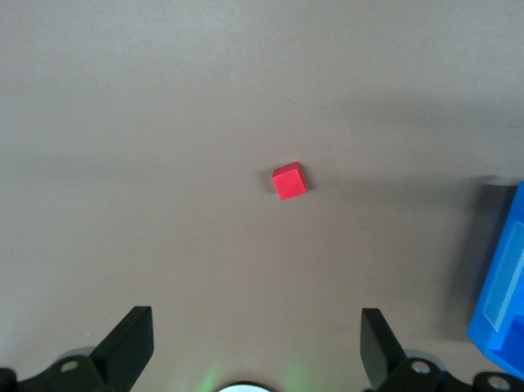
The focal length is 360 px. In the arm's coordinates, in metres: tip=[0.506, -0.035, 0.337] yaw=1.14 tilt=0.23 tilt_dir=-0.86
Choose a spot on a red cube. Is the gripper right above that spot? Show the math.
Red cube: pixel (288, 179)
Spot straight below the gripper: (293, 177)
Gap right in the image ≈ -0.006 m
Gap up in the image ≈ -0.003 m
Image right, in the arm's axes = (cos(yaw), sin(yaw)) = (cos(1.14), sin(1.14)) = (0.418, 0.909)
Image up, in the arm's axes = (-sin(yaw), cos(yaw)) = (-0.909, 0.418)
Move = gap right * image right + gap up * image up = -0.006 * (0.418, 0.909) + (-0.003) * (-0.909, 0.418) = (0.000, -0.007) m
New position = tip + move = (0.506, -0.035) + (0.000, -0.007) = (0.506, -0.042) m
Length of the move = sqrt(0.000^2 + (-0.007)^2) = 0.007 m
Lined up (within 0.02 m)? 0.007 < 0.02, so yes
